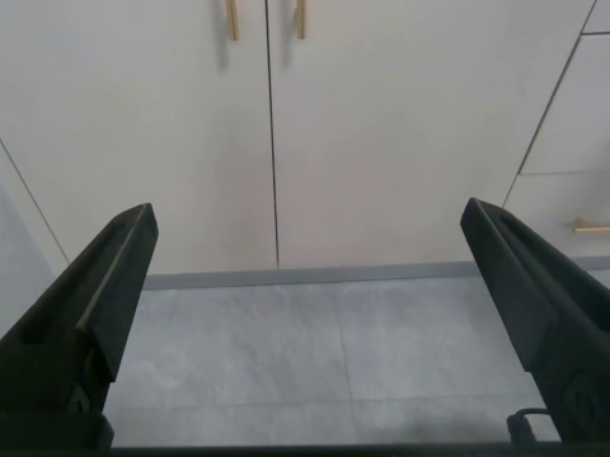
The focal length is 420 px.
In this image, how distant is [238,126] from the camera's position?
0.588m

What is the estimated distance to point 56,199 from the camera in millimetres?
635

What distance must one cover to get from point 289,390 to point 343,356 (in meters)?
0.132

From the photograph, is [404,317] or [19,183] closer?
[19,183]

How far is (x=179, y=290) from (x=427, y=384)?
55.7cm

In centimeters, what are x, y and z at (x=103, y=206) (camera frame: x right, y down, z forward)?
(-33.3, -3.7, 65.6)

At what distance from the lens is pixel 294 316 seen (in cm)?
88.7

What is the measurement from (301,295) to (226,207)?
0.321 metres

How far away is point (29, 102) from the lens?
0.522 meters

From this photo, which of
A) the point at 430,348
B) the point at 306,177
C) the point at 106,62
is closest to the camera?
the point at 106,62

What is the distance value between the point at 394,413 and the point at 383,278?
0.299 meters

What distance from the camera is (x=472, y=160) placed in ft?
2.223

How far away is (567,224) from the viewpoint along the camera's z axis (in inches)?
32.11

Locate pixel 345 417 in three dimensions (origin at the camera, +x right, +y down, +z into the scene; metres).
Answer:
(0.073, 0.346, 0.748)

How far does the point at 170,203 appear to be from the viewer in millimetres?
672

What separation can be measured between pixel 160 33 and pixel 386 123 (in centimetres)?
33.2

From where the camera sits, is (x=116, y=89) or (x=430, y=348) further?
(x=430, y=348)

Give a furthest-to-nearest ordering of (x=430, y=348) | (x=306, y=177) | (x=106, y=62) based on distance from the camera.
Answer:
(x=430, y=348), (x=306, y=177), (x=106, y=62)

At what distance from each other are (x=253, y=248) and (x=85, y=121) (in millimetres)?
354

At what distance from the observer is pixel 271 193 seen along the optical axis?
2.240ft

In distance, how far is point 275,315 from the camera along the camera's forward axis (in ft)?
2.912

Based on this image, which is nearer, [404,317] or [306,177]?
[306,177]

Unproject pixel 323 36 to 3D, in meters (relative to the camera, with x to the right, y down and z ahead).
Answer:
(0.023, -0.242, 0.513)
